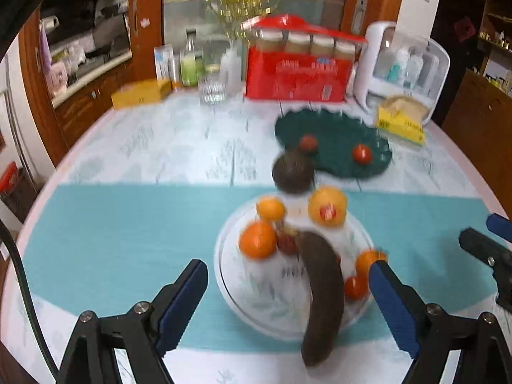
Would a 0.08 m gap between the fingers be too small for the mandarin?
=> Nope
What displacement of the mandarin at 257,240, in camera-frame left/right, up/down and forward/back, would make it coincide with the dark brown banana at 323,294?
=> 0.065 m right, 0.047 m down, 0.033 m back
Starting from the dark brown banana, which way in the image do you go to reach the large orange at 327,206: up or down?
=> Up
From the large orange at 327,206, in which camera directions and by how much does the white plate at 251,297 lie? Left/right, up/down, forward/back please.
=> 0.087 m left, 0.098 m down, 0.042 m back
